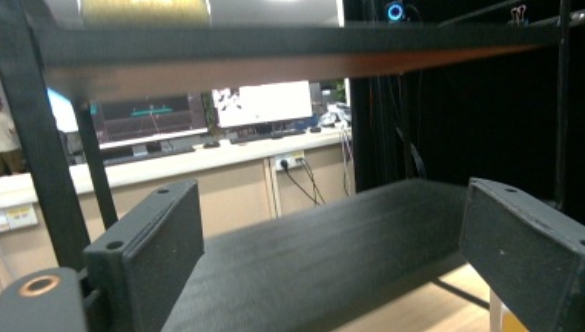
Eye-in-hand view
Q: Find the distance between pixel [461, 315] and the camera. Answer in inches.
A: 13.0 inches
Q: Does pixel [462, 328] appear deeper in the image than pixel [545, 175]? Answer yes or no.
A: no
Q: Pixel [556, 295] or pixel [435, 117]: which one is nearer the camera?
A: pixel [556, 295]
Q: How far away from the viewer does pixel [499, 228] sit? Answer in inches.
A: 3.3 inches
